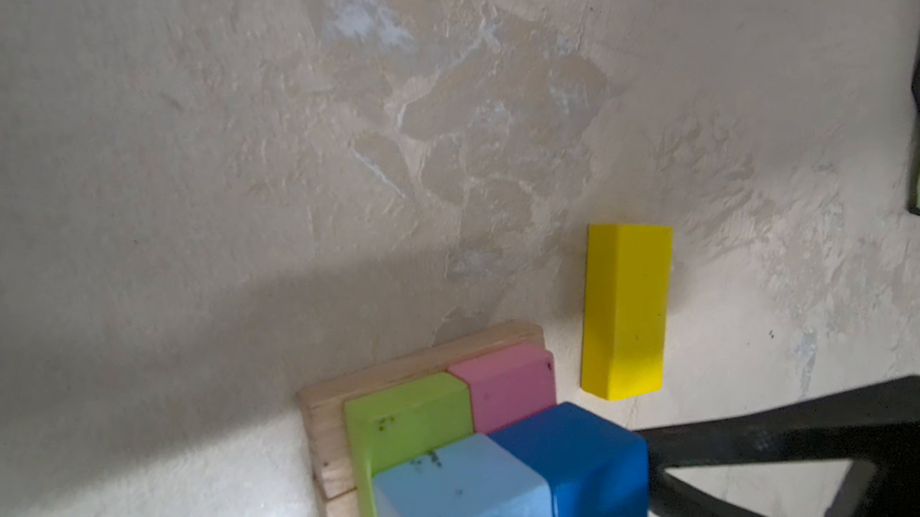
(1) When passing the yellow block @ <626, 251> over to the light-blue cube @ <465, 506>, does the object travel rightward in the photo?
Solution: no
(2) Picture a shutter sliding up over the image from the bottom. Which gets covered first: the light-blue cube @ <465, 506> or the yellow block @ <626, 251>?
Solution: the light-blue cube
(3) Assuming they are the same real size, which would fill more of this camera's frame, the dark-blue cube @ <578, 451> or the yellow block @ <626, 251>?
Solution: the dark-blue cube
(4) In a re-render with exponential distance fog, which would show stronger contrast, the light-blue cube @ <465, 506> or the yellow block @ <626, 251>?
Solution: the light-blue cube
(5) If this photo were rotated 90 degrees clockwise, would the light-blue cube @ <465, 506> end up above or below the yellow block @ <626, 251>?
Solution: above
